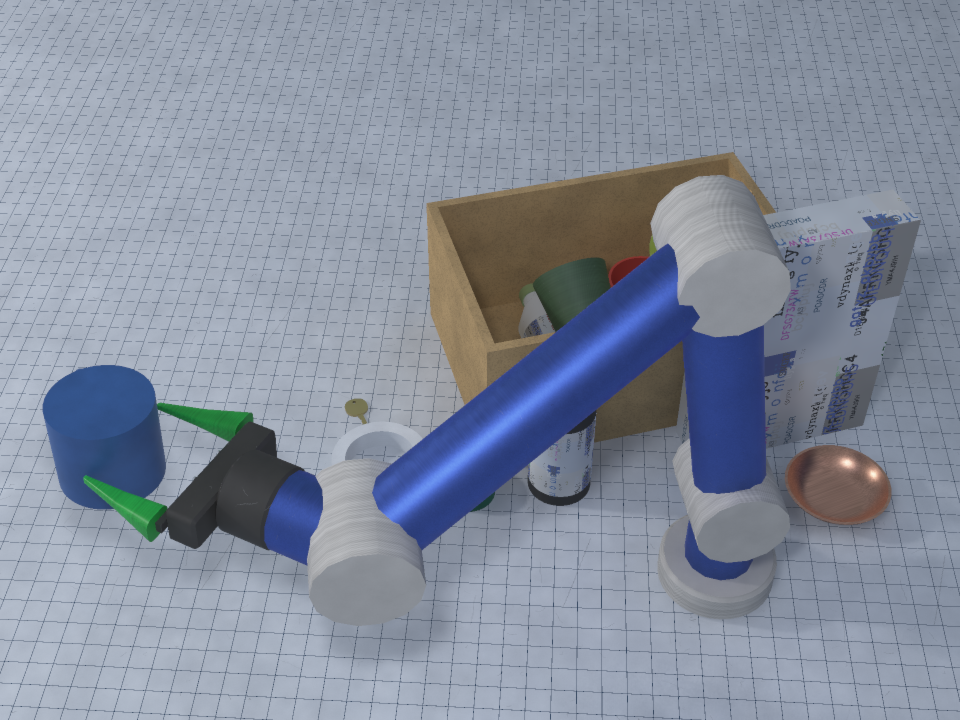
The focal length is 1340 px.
Distance of the bowl at (x=838, y=484) relative to the key at (x=357, y=409), in feet? Reply in plain English.
Approximately 2 ft.
From this vantage point, how far off is the bowl at (x=838, y=484), in feet? Reply in plain English.
The depth is 5 ft.
Is it the mug at (x=105, y=433) or the key at (x=357, y=409) that's farther from the camera? Reply in plain English.
The farther one is the key.
camera to point (x=845, y=608) distance pls
Give it in feet. Reply in plain English.
I'd estimate 4 ft.
Determine whether point (x=508, y=330) is positioned farther from the camera than point (x=365, y=571). Write 1 for yes and 0 for no.
1
In this photo, does point (x=712, y=573) lie less than 3 ft from the point the shot was taken from? Write 1 for yes and 0 for no.
0
camera to point (x=599, y=621) distance pls
Give it in feet. Reply in plain English.
Roughly 4 ft.
What is the distance between the camera and point (x=648, y=269), in feet? Reply in plain English.
Somewhere near 3 ft.
